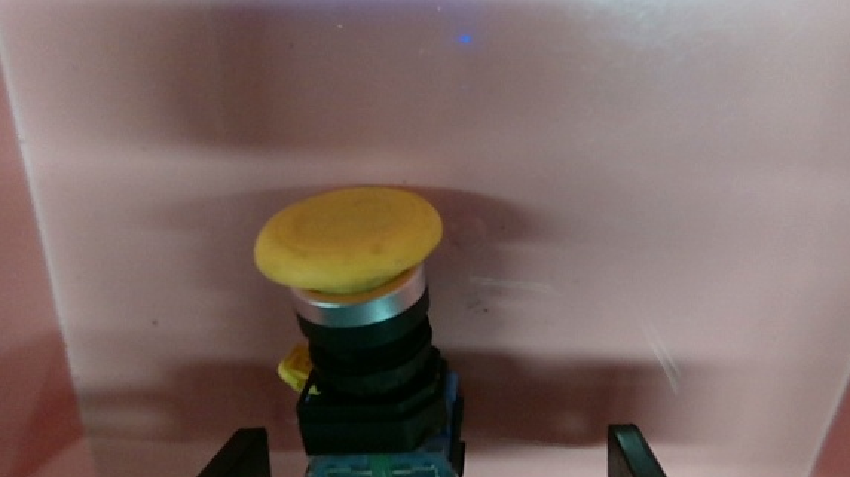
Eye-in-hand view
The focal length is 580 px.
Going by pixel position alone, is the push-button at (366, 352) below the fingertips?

no

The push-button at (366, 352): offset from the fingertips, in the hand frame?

left by 1.4 centimeters, up by 3.9 centimeters, back by 3.5 centimeters

